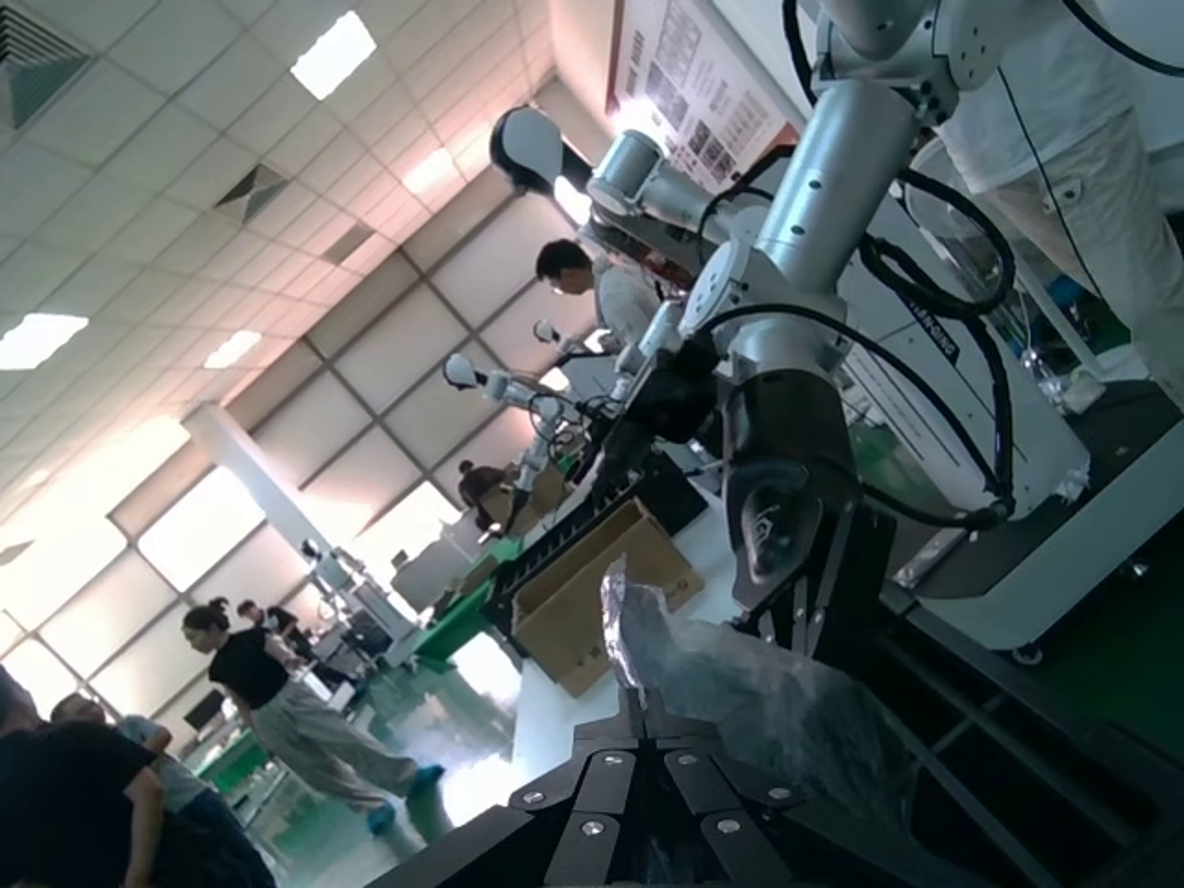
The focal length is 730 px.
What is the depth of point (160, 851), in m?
2.00
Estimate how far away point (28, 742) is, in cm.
189.0
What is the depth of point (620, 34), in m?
5.11
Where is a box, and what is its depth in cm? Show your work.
Location: (557, 605)
Endpoints: (531, 658), (669, 537)
Apparent size = √((669 - 531)² + (658 - 537)²) = 184 px
Physical size ≈ 30.8 cm
Distance = focal length · physical size / apparent size = 730 · 30.8 / 184 = 122.2 cm
